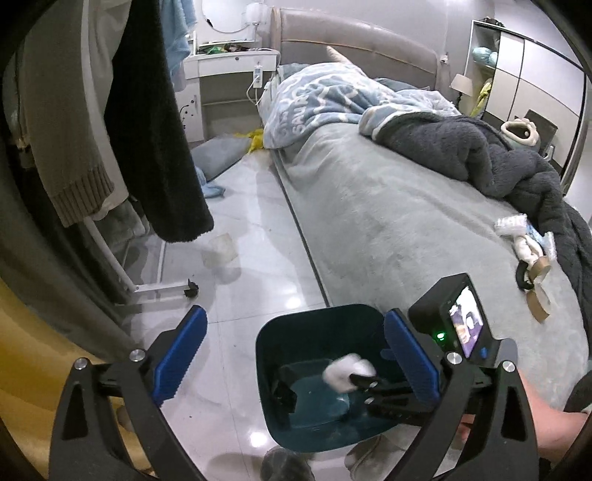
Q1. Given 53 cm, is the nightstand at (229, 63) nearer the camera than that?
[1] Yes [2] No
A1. [2] No

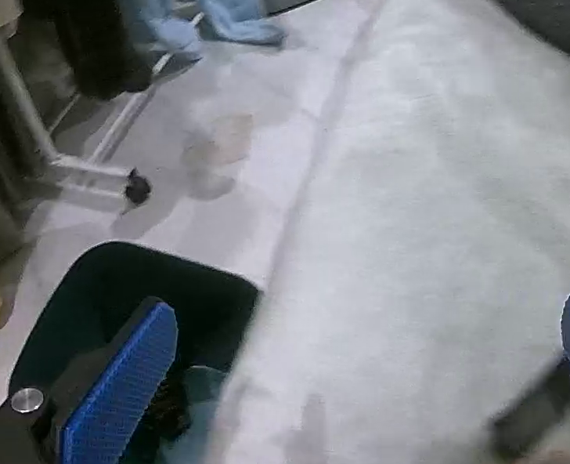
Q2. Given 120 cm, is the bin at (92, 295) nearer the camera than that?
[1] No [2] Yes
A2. [2] Yes

